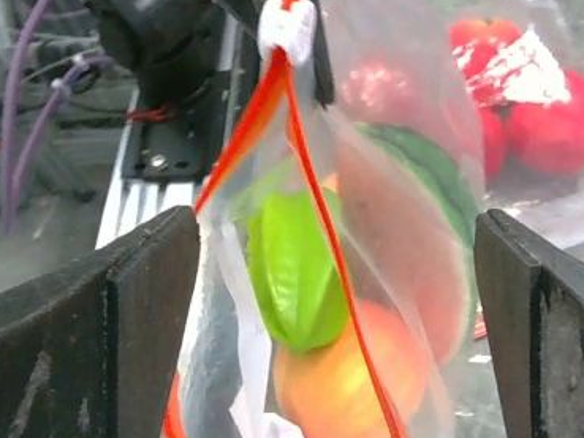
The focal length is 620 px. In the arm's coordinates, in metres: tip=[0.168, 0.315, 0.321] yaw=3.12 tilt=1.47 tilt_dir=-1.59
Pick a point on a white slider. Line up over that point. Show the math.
White slider: at (285, 29)
Spot straight below the gripper: (374, 430)
Error right in the image: about -0.014 m
Error up in the image: about 0.037 m
Image right, in the arm's axes = (cos(yaw), sin(yaw)) = (cos(3.12), sin(3.12)) = (-1.000, 0.022)
Image up, in the arm's axes = (-sin(yaw), cos(yaw)) = (-0.022, -1.000)
Move = error right * image right + error up * image up = -0.014 * (-1.000, 0.022) + 0.037 * (-0.022, -1.000) = (0.013, -0.037) m
Goal = tip + move = (0.168, 0.315) + (0.013, -0.037) = (0.181, 0.278) m
Length of the move = sqrt(0.013^2 + (-0.037)^2) = 0.039 m
Already lined up (within 0.02 m)? 0.039 >= 0.02, so no
